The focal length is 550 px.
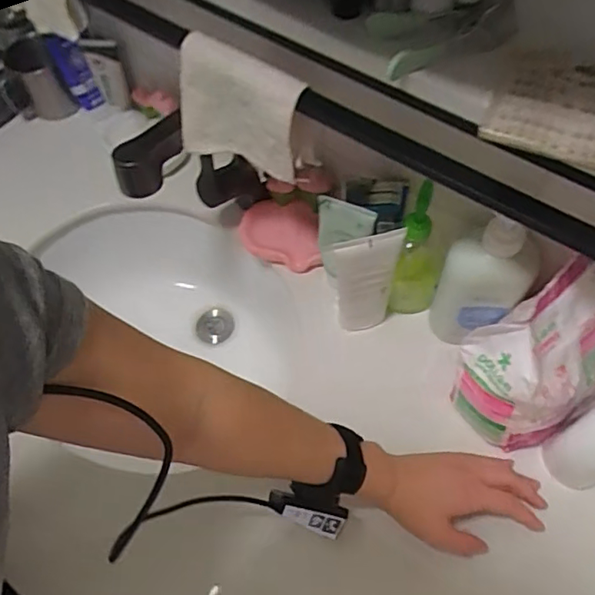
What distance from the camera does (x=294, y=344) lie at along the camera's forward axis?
90.3 centimetres

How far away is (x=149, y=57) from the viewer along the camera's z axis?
73.8cm

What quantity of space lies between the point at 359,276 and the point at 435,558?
28.9 centimetres

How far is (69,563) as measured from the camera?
1.836 feet

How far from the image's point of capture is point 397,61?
333mm

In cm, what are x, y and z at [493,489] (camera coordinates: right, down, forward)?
(18.7, 18.3, 52.7)

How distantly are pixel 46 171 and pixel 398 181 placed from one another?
63.1cm

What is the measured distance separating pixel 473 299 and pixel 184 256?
47.2 centimetres

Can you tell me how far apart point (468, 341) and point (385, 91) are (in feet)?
0.78

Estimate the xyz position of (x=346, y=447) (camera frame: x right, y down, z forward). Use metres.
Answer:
(0.043, 0.133, 0.491)

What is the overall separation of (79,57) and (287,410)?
667 mm

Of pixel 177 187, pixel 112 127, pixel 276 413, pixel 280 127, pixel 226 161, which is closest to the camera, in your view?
pixel 276 413

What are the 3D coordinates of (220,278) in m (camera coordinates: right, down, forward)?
(-0.122, -0.030, 0.870)

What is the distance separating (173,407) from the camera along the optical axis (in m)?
0.38

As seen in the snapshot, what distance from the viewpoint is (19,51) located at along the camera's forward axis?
94.6cm

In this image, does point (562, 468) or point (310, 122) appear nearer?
point (310, 122)

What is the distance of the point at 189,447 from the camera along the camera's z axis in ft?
1.37

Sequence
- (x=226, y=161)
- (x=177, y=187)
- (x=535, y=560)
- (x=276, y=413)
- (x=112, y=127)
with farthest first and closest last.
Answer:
(x=112, y=127), (x=177, y=187), (x=226, y=161), (x=535, y=560), (x=276, y=413)

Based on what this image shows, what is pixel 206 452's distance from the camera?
0.42m

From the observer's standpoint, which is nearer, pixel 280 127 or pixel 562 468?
pixel 280 127

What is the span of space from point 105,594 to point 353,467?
28.8 cm

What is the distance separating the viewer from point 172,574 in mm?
560

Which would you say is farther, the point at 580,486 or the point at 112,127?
the point at 112,127
